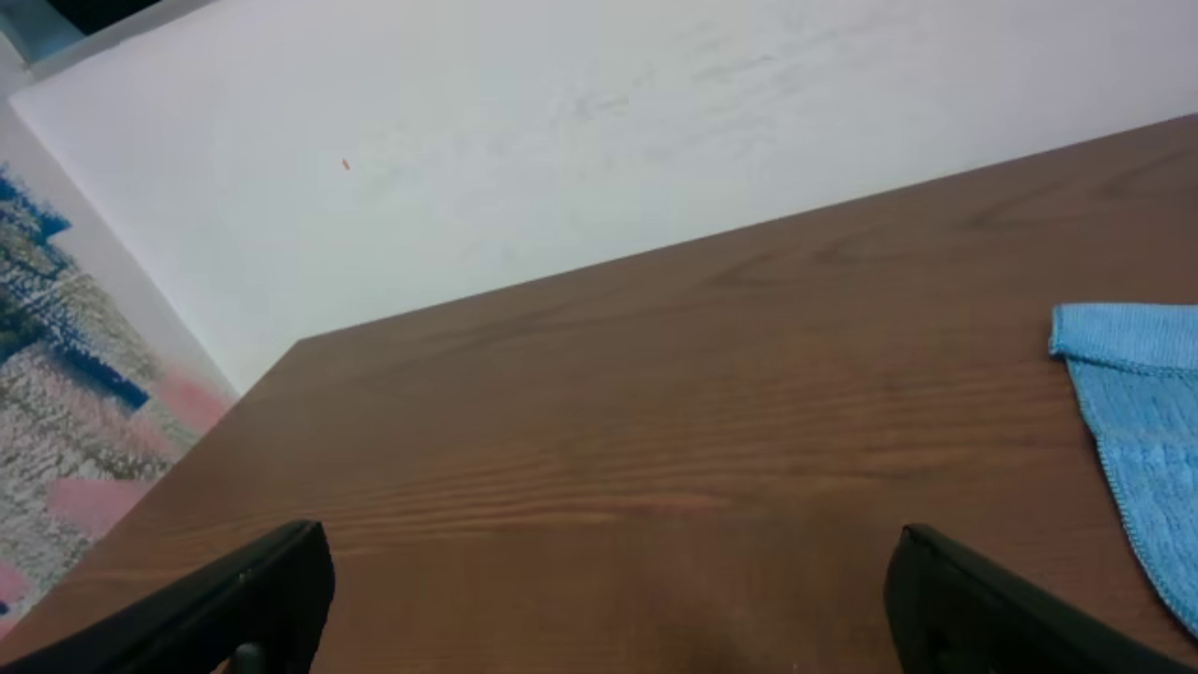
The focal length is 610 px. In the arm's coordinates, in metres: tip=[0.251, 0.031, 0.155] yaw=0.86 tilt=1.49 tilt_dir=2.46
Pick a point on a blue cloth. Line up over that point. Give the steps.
Blue cloth: at (1125, 345)
Spot straight below the gripper: below the image
Gap right in the image ≈ 0.230 m
Gap up in the image ≈ 0.199 m
Image right, in the arm's axes = (cos(yaw), sin(yaw)) = (cos(0.86), sin(0.86)) = (0.652, 0.758)
Image up, in the arm's axes = (-sin(yaw), cos(yaw)) = (-0.758, 0.652)
Move = gap right * image right + gap up * image up = 0.230 * (0.652, 0.758) + 0.199 * (-0.758, 0.652) = (-0.001, 0.304) m
Target = tip + move = (0.251, 0.031) + (-0.001, 0.304) = (0.250, 0.335) m
Length of the move = sqrt((-0.001)^2 + 0.304^2) = 0.304 m
Lined up before moving (within 0.02 m)? 0.304 >= 0.02, so no
